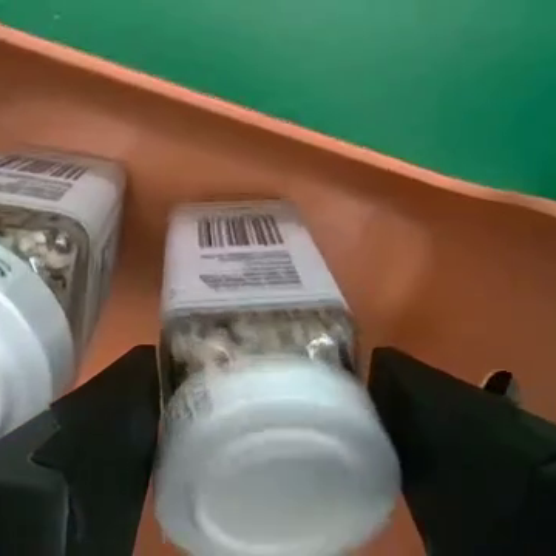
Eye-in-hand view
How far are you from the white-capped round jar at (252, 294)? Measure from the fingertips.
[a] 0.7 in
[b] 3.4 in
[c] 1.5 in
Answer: [a]
